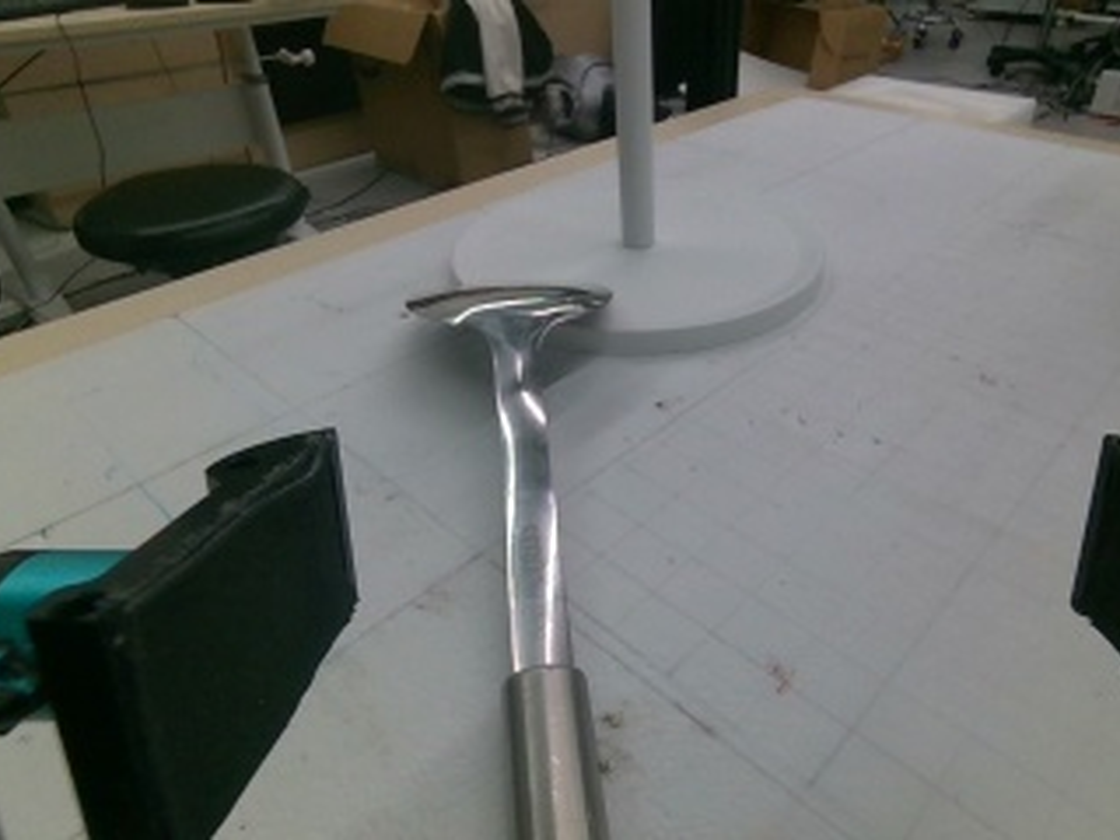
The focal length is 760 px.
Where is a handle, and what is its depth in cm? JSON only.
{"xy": [558, 775], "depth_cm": 18.5}
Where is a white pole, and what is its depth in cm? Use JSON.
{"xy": [638, 194], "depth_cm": 41.2}
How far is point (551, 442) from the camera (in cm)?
30.4
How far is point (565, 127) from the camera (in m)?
2.598
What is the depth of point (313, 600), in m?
0.079
